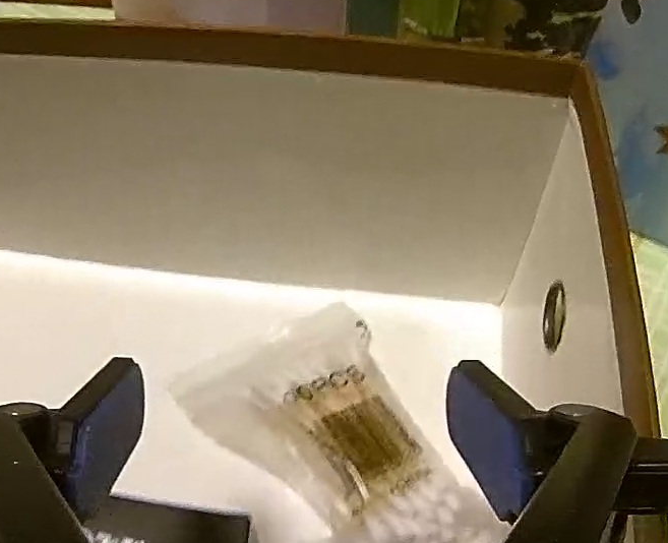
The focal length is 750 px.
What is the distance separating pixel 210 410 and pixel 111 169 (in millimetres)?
87

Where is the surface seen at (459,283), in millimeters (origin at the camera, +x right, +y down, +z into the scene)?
(45, 5, 273)

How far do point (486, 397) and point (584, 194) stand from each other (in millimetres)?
92

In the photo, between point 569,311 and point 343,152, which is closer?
point 569,311

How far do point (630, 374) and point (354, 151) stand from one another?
0.112m

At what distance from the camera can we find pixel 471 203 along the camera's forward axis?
238 mm

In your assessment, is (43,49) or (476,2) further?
(476,2)

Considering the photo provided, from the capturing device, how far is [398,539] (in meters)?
0.210

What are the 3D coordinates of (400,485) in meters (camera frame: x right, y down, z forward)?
(0.019, 0.062, 0.214)

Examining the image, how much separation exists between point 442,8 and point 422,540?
18.5 cm

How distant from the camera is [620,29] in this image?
0.790 ft

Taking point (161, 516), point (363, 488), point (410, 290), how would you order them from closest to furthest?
point (161, 516)
point (363, 488)
point (410, 290)

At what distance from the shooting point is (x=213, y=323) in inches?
10.84

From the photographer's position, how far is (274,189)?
241mm

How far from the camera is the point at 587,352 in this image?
0.578 feet

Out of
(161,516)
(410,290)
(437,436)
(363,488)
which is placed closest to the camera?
(161,516)

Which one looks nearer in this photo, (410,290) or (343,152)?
(343,152)

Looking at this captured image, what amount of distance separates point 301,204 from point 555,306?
8.8cm

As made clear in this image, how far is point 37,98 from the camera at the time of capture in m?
0.217

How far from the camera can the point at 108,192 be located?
9.82 inches

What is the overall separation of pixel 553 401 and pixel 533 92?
0.085 m

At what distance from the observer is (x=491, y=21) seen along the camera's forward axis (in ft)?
0.866

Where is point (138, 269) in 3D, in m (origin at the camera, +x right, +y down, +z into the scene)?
(-0.074, 0.000, 0.284)
